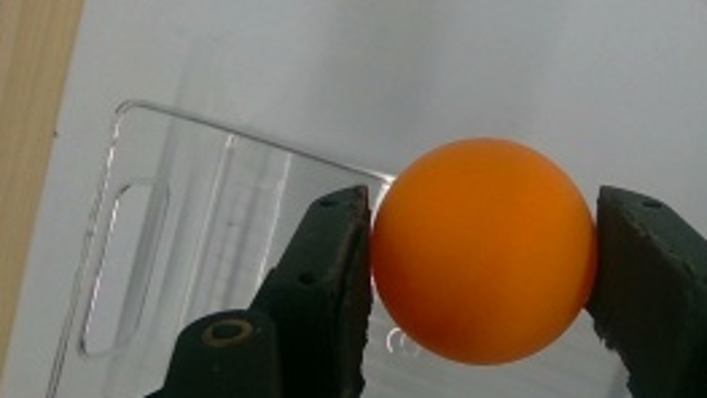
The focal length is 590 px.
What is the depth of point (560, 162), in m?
0.270
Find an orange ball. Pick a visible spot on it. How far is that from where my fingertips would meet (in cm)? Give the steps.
Where the fingertips would meet: pixel (482, 235), depth ≈ 11.4 cm
Orange ball: pixel (482, 246), depth ≈ 8.4 cm
Forward = object depth - fingertip depth = 8.4 - 11.4 = -3.0 cm
Right of the fingertips ≈ -0.2 cm
Down from the fingertips ≈ 0.0 cm
Total distance = sqrt(forward^2 + right^2 + down^2) = sqrt((-3.0)^2 + (-0.2)^2 + 0.0^2) = 3.0 cm
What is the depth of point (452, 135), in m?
0.284
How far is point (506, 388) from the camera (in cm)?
27.7
